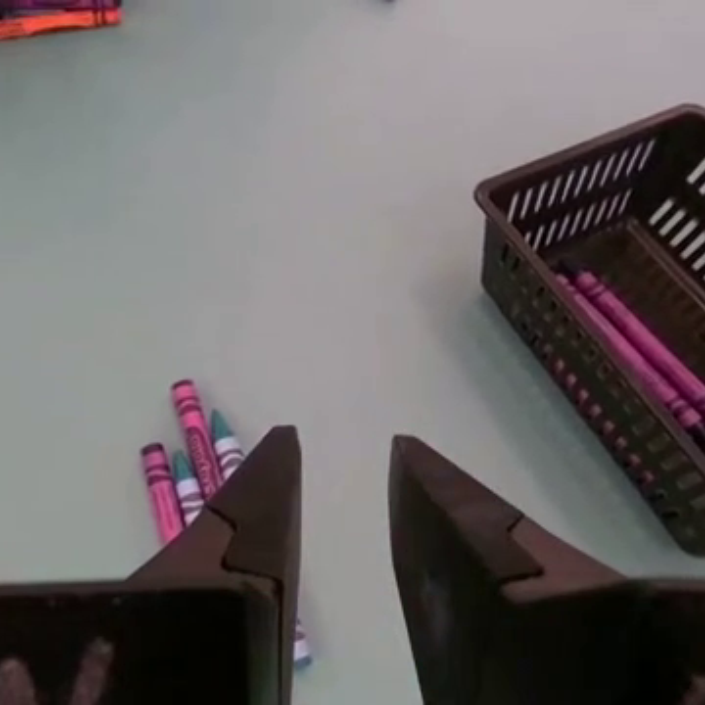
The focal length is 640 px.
If a robot misplaced the purple crayon at <698, 394> onto the orange crayon at <18, 28>'s location, which direction in the image fixes it, right or left?
right
If I drag the purple crayon at <698, 394> straight away from the orange crayon at <18, 28>, which way does it move in the image, right or left?
right
